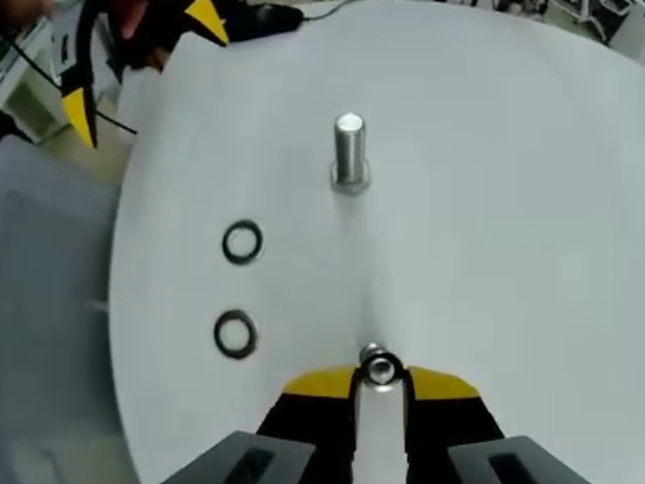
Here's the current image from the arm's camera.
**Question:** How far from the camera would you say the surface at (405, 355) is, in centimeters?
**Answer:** 18.1 cm.

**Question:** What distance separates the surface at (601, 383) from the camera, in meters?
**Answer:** 0.144 m.

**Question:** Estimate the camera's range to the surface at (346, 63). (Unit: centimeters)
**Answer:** 27.6 cm.

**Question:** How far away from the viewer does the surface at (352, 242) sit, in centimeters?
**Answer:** 21.0 cm.

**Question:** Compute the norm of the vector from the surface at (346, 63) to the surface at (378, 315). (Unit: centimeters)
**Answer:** 25.7 cm.

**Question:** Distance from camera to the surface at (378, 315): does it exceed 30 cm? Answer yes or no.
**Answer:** No.

